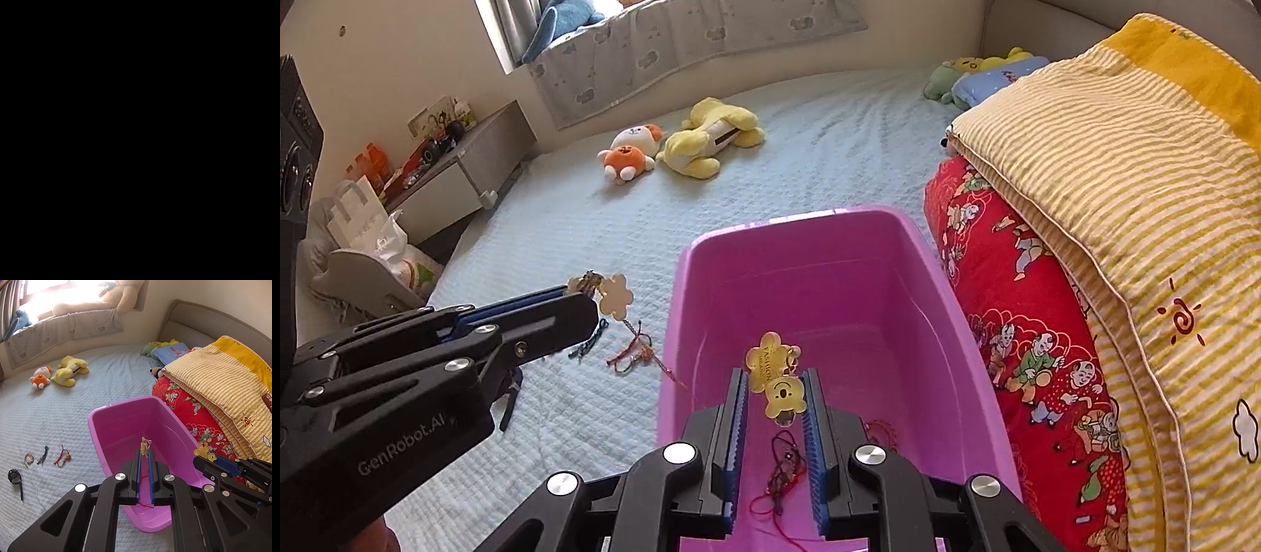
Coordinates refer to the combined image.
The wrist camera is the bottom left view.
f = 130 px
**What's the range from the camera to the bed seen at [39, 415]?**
roughly 21.2 inches

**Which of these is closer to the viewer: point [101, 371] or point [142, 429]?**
point [142, 429]

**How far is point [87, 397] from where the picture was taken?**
roughly 25.9 inches

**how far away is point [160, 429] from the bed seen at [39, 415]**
roughly 23.8 inches

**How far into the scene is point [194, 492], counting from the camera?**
roughly 2.6 inches

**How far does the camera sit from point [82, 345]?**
roughly 39.5 inches

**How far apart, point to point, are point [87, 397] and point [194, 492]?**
roughly 26.8 inches

